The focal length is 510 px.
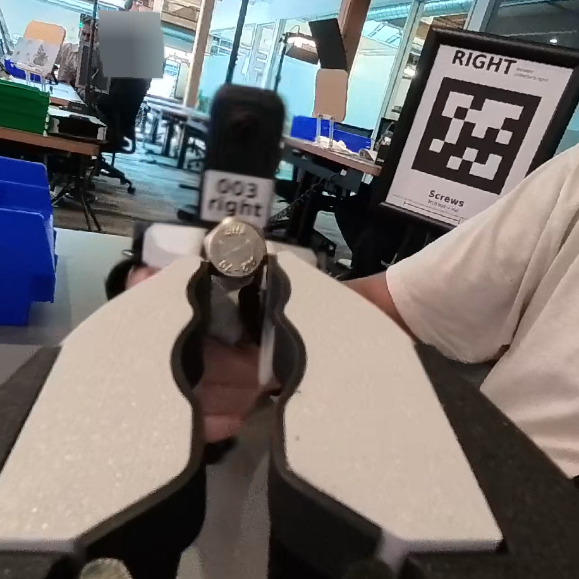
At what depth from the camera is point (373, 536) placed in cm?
6.4

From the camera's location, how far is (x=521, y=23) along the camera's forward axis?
448.0 cm

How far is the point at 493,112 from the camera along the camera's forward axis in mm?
834

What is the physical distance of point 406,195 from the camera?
0.919 meters

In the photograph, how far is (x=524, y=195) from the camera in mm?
490

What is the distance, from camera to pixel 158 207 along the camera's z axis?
4190mm

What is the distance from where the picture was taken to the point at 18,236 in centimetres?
36.8

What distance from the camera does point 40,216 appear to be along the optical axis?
36.7 cm

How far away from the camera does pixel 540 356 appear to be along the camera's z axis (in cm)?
44.9
